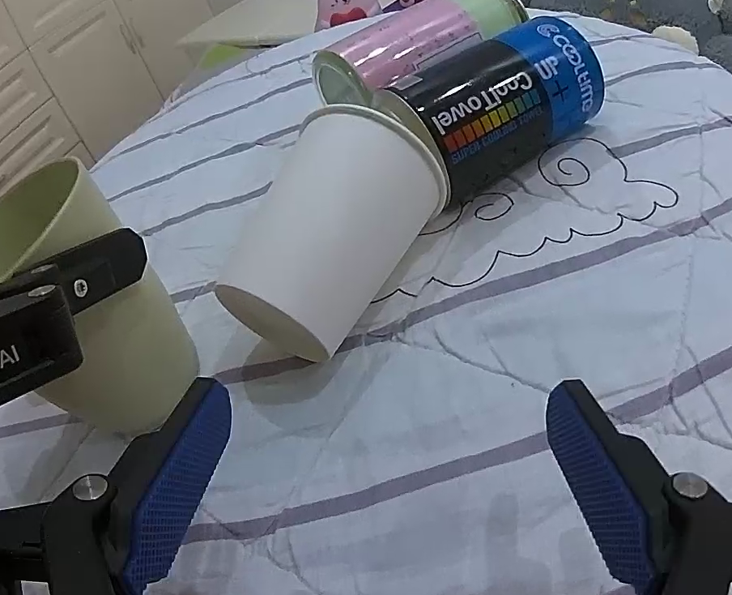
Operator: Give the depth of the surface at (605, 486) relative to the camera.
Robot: Estimated at 82 mm.
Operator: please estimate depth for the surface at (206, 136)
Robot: Maybe 356 mm.
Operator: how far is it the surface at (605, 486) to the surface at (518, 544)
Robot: Just about 63 mm.
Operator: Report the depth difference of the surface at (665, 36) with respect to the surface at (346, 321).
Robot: Roughly 401 mm farther from the camera.
